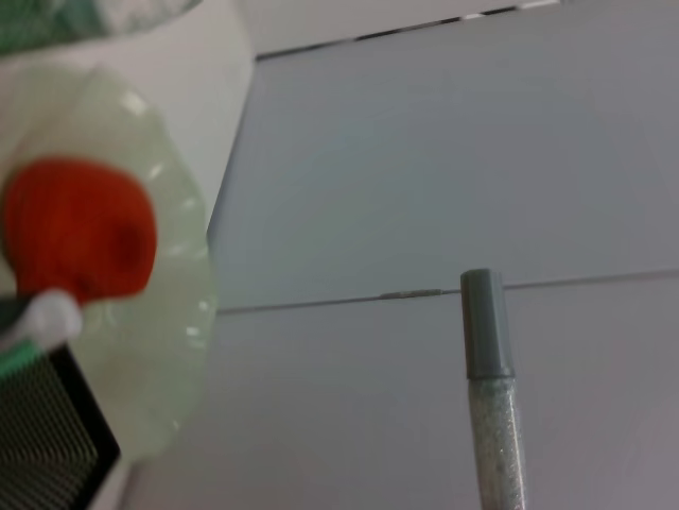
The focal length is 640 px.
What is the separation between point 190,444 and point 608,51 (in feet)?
1.777

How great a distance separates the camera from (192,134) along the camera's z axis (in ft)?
1.930

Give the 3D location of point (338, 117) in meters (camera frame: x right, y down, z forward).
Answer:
(-0.008, -0.148, 0.683)

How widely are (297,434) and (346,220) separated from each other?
8.12 inches

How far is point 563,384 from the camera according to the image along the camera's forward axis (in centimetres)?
42.1

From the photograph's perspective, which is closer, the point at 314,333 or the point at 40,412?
the point at 40,412

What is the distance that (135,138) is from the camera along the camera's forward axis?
15.64 inches

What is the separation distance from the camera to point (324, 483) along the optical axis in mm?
409

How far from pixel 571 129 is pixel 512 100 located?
73 mm

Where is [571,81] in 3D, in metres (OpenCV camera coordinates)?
(0.220, -0.171, 0.634)

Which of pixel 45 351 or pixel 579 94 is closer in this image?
pixel 45 351

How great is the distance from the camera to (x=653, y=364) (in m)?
0.416

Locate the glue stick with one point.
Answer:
[490, 404]

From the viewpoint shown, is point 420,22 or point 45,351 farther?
point 420,22

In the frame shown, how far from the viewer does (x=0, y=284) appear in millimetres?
291

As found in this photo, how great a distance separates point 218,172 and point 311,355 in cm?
24.3

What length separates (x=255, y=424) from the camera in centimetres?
44.8

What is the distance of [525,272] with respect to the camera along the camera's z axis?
0.489 m
